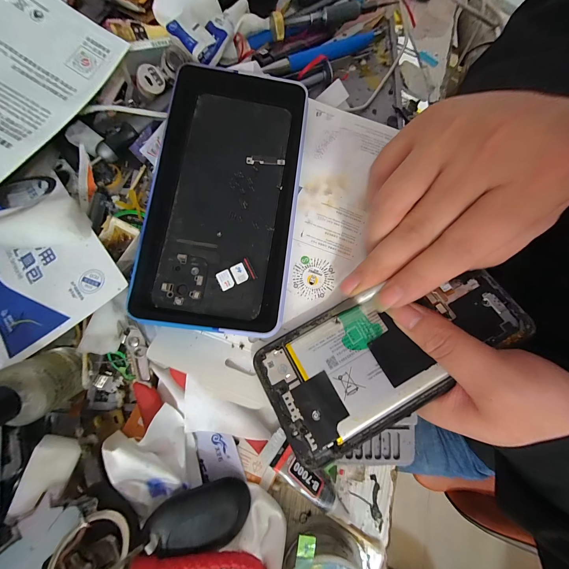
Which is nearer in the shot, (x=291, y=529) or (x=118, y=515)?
(x=118, y=515)

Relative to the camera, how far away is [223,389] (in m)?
0.152

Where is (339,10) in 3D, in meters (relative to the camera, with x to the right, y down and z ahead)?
(0.049, -0.244, 0.215)

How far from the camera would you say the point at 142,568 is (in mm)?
114

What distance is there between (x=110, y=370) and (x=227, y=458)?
0.098 meters

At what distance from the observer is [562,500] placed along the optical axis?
124mm

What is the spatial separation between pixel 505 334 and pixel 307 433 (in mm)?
133

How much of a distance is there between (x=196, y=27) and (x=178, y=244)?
0.530 feet

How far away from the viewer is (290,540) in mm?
150

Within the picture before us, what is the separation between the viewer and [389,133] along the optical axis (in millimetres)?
198

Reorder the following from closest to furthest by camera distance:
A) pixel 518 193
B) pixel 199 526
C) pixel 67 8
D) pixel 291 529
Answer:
pixel 518 193, pixel 199 526, pixel 291 529, pixel 67 8

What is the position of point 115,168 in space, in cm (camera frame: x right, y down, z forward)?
(-13.5, -9.2, 19.4)

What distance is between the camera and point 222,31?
194mm

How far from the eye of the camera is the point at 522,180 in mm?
101

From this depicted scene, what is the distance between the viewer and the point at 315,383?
0.148 metres

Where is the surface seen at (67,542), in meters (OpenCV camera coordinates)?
(-0.103, 0.123, 0.115)

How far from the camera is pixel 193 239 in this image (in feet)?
0.546

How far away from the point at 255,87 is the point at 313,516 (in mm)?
301

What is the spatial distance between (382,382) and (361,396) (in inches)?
0.58

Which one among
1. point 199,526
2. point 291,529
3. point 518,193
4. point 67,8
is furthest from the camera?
point 67,8

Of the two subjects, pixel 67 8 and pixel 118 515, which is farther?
pixel 67 8

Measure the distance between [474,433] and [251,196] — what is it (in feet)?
0.642
